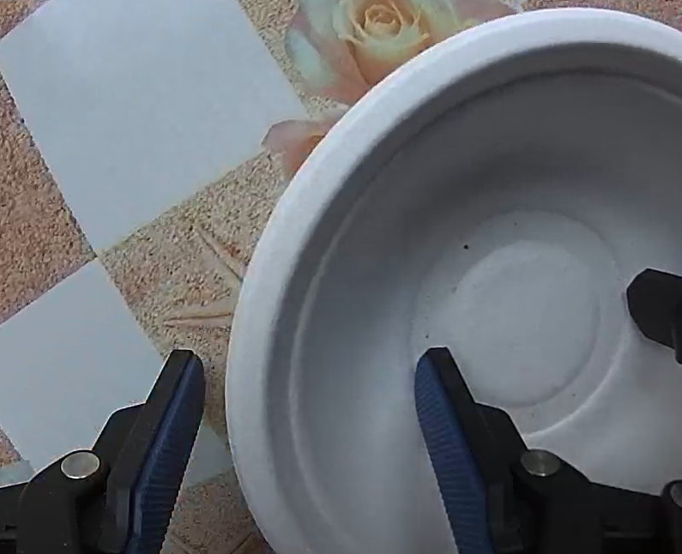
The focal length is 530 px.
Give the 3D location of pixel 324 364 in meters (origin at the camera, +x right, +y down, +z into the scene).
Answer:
(-0.003, 0.017, 0.102)

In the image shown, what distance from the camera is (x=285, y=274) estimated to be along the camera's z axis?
0.270 ft

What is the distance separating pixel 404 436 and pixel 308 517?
0.03m

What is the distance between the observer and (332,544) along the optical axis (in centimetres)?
9.2

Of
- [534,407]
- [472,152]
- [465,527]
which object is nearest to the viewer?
[465,527]

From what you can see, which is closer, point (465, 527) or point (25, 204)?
point (465, 527)

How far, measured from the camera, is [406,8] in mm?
114

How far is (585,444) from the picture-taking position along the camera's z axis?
0.12 meters

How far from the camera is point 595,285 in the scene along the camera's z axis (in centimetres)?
12.0

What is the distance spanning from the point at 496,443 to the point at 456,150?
5.4 centimetres

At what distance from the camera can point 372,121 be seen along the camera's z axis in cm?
7.7

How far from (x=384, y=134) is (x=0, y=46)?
4.23 inches

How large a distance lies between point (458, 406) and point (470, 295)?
1.28 inches

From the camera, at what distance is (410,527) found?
4.15 inches

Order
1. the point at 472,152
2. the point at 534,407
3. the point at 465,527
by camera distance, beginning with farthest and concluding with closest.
the point at 534,407 → the point at 472,152 → the point at 465,527

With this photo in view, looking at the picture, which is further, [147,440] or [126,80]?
[126,80]

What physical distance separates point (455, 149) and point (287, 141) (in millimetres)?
40

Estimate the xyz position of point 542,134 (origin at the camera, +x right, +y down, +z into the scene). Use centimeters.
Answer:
(4.2, -2.8, 10.0)

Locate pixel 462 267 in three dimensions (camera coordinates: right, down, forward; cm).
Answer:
(2.7, -0.2, 11.7)

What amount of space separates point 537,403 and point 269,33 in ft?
0.36

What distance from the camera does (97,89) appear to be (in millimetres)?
112

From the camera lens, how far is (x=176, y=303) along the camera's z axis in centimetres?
12.2
